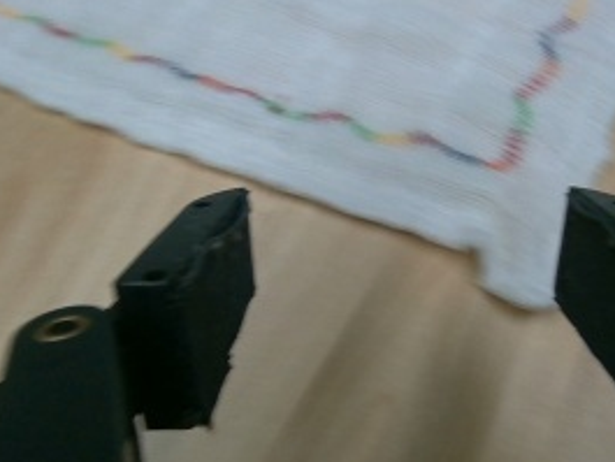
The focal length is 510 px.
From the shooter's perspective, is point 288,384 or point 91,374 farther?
point 288,384

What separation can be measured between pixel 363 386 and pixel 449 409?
0.022 m

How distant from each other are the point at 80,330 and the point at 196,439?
0.065 metres

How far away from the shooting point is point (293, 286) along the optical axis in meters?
0.141

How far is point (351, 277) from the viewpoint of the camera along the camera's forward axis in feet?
0.462

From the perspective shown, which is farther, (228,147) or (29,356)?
(228,147)

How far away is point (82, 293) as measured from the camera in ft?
0.483

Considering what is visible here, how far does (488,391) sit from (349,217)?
62 mm

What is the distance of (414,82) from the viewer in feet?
0.556

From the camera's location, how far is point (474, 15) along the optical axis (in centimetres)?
18.1

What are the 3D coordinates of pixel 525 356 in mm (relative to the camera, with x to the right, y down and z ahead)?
(57, 33, 125)

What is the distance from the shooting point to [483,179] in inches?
5.90

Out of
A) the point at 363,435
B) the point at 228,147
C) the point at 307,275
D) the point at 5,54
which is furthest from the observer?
the point at 5,54

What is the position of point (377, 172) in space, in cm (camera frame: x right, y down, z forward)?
(2.2, -1.8, 15.5)

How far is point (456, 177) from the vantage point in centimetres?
15.1

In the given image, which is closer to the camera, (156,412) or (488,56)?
(156,412)

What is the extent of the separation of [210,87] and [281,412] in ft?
0.360

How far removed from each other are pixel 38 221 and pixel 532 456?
15.1cm

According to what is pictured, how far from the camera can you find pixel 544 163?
0.150 meters

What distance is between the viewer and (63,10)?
7.90 inches

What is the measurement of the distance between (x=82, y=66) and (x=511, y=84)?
14.9 cm

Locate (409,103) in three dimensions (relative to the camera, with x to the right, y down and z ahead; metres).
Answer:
(0.034, -0.043, 0.166)

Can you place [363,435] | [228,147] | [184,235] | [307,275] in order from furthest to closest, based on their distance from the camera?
[228,147], [307,275], [363,435], [184,235]
